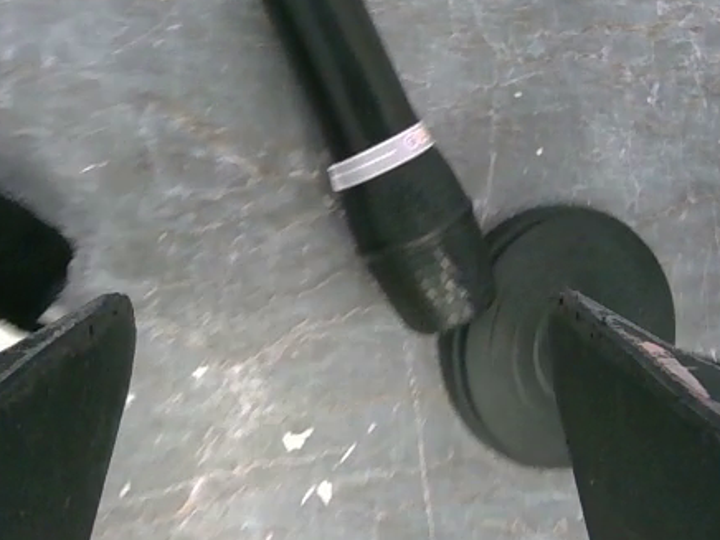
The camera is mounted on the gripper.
Tell me whether the jaws would still fall short of the black microphone at (329, 71) once pushed 20 centimetres along their axis.
Answer: No
